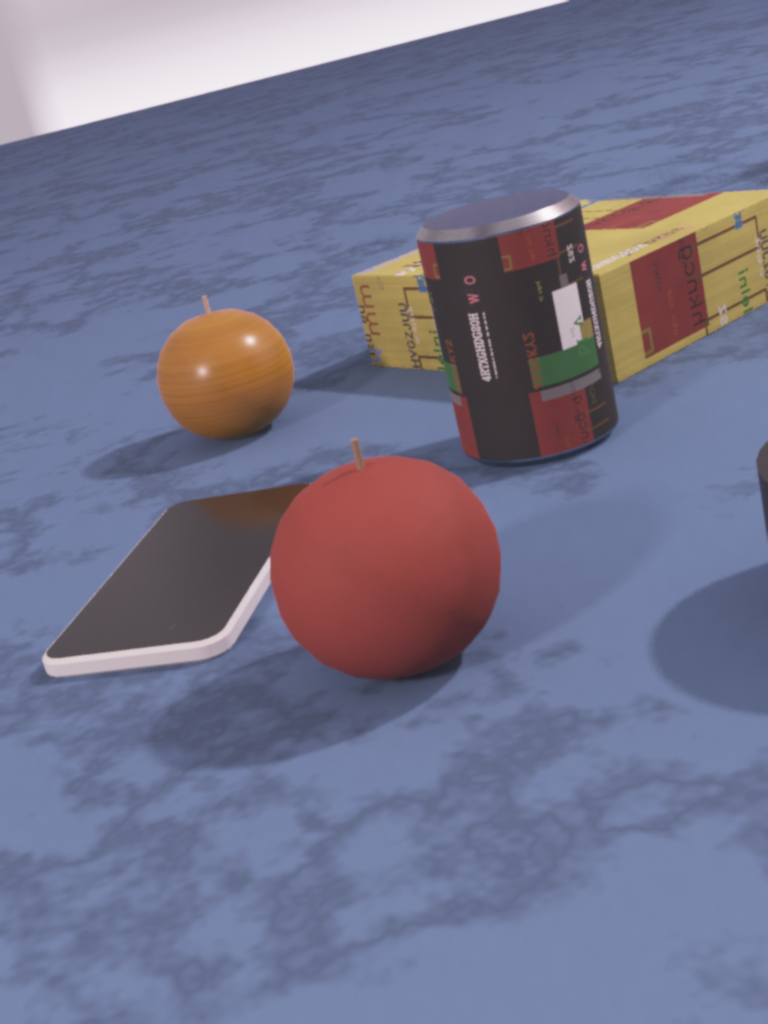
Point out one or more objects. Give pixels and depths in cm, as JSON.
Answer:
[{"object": "can", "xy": [519, 327], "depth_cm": 60.0}]

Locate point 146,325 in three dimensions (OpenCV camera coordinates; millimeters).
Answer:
(-195, -153, 1145)

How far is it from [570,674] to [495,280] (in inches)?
8.39

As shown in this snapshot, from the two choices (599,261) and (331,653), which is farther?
(599,261)

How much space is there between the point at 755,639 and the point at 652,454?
18.2 centimetres

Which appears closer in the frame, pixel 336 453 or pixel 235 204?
pixel 336 453

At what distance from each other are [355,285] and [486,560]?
42.2cm

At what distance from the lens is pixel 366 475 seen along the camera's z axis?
44.6 cm

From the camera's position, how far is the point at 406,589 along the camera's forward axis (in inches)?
16.84

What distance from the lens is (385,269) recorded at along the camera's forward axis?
828mm

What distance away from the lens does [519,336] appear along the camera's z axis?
0.60 metres

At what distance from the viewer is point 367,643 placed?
43.5 cm

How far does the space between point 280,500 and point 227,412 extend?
122 mm

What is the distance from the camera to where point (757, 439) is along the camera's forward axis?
59.4cm

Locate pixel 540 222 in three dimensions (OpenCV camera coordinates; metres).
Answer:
(0.066, -0.122, 0.588)

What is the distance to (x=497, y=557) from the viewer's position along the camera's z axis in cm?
45.3

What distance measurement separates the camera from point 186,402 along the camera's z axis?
2.444 ft

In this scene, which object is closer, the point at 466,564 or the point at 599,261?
the point at 466,564
